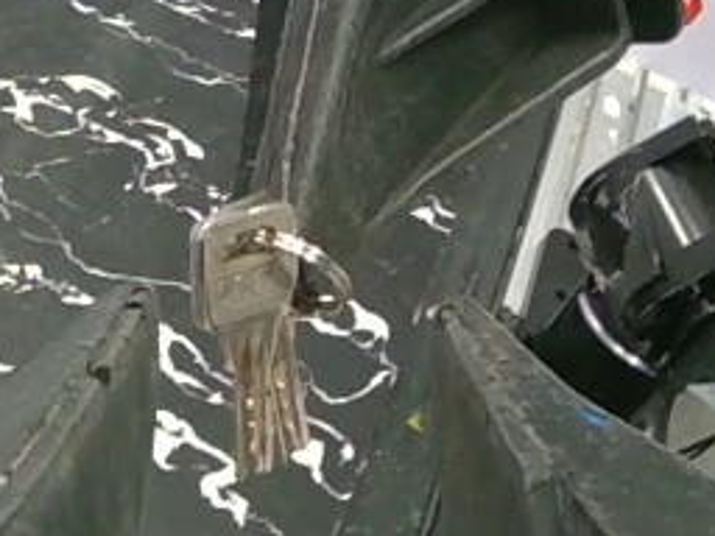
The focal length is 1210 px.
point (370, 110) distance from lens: 184 millimeters
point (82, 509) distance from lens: 105 millimeters
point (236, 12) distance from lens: 670 millimeters
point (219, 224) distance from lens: 171 millimeters
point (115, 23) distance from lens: 624 millimeters
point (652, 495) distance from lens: 86 millimeters
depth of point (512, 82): 208 millimeters
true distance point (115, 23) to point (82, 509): 550 millimeters
